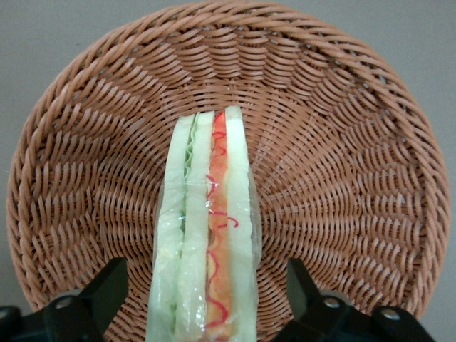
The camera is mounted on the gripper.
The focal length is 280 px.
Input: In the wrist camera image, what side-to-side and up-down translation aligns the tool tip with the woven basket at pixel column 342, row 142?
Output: Right by 0.100 metres, up by 0.068 metres
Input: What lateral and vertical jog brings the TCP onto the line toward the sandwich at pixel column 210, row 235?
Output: Right by 0.002 metres, up by 0.027 metres
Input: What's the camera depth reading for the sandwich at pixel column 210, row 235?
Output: Approximately 0.136 metres
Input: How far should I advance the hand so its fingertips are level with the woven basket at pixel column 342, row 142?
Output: Approximately 0.063 metres
